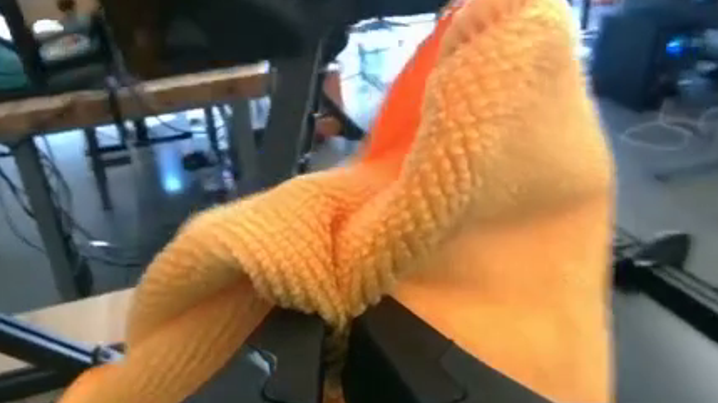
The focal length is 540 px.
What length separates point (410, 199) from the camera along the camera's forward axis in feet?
0.299

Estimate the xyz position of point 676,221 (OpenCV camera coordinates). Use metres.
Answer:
(1.226, 0.080, 2.283)

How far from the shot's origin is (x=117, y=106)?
1.353m

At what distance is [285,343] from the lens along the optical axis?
7.4 centimetres

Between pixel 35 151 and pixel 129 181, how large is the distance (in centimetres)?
129.5

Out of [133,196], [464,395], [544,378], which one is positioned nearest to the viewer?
[464,395]

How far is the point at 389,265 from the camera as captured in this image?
0.294 feet

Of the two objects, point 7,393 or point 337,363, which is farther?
point 7,393

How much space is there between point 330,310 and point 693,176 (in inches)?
114.30

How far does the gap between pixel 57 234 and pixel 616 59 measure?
3.129 meters

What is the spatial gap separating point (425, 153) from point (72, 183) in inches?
115.83

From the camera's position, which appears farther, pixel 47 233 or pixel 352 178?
pixel 47 233

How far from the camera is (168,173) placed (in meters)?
2.684

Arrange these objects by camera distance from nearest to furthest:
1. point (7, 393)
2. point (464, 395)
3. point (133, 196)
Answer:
1. point (464, 395)
2. point (7, 393)
3. point (133, 196)

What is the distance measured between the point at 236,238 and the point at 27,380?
49.0 cm

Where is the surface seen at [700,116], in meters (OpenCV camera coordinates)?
(1.720, -0.432, 3.007)

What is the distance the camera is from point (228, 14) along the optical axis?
0.514 ft

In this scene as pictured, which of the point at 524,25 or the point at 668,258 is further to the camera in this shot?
the point at 668,258

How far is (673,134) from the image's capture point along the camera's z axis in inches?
116.77

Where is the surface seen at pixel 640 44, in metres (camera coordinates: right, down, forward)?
(1.512, -0.854, 3.184)

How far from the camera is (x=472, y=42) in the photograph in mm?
98

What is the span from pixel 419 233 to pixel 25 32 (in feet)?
0.518

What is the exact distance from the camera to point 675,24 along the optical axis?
9.987 feet
